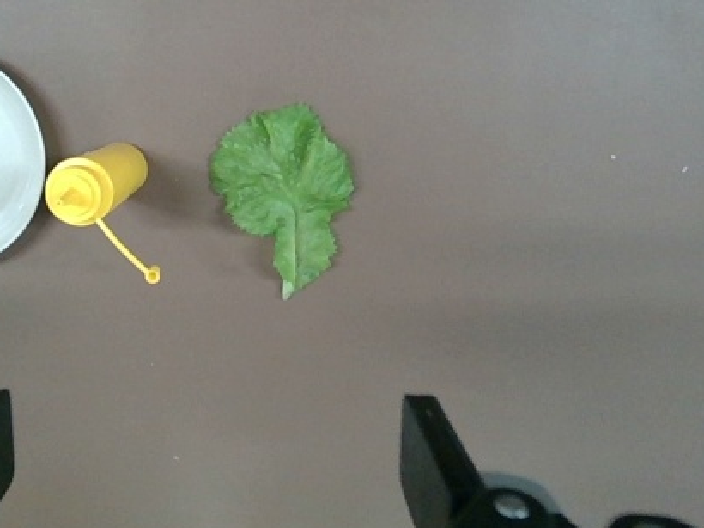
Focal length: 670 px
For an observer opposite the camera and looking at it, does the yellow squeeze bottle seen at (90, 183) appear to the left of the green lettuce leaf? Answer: no
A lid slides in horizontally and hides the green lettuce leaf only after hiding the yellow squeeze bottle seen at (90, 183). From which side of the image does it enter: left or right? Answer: left
